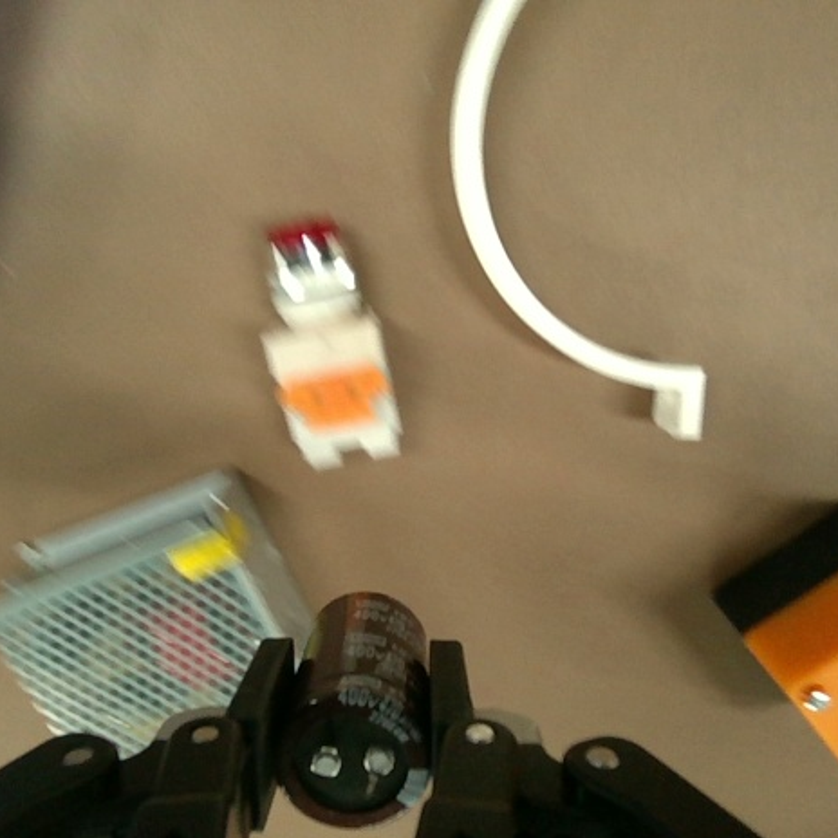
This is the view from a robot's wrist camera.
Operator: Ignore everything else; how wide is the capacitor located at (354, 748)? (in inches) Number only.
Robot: 1.0
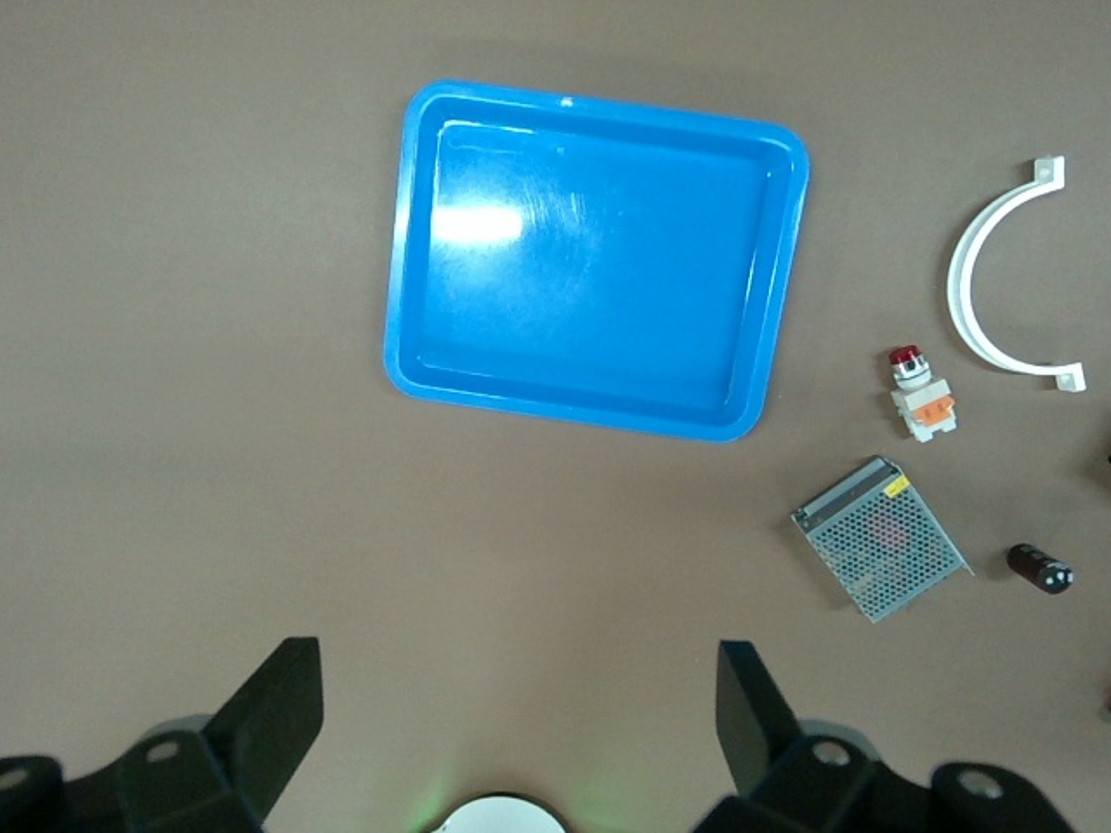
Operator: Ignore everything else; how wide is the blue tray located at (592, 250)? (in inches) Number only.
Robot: 13.1
